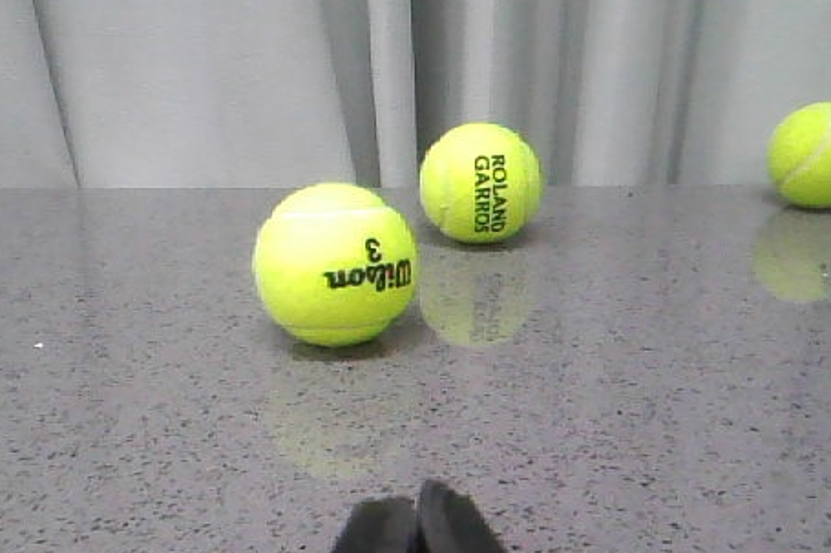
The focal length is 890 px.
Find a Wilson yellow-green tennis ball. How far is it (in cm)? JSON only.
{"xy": [335, 256], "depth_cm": 34.7}
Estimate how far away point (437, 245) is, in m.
0.52
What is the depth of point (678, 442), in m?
0.31
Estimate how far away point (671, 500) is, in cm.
27.5
